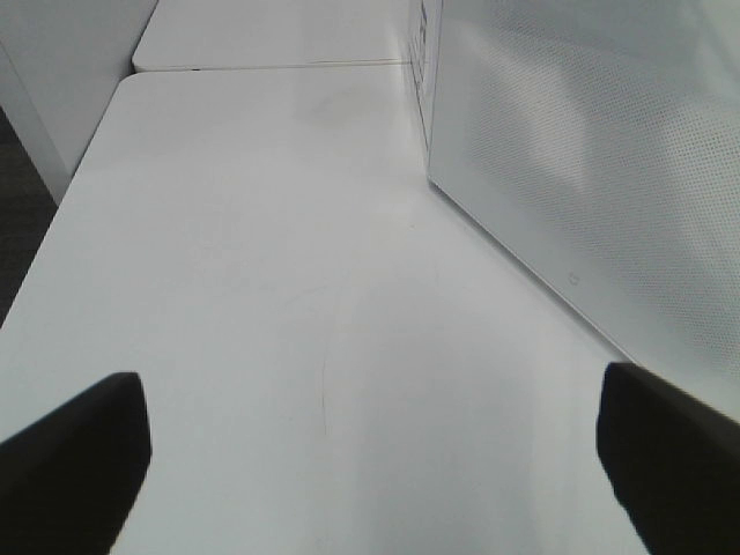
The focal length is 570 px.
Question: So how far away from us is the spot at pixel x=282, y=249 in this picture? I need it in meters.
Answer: roughly 0.498 meters

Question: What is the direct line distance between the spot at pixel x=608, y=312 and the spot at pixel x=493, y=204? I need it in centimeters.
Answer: roughly 12.5 centimeters

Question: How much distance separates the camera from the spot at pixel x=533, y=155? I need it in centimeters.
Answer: roughly 40.6 centimeters

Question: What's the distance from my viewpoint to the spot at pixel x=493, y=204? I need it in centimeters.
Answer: roughly 47.4 centimeters

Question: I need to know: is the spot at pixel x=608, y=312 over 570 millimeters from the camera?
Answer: no

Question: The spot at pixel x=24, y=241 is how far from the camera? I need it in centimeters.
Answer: roughly 159.3 centimeters

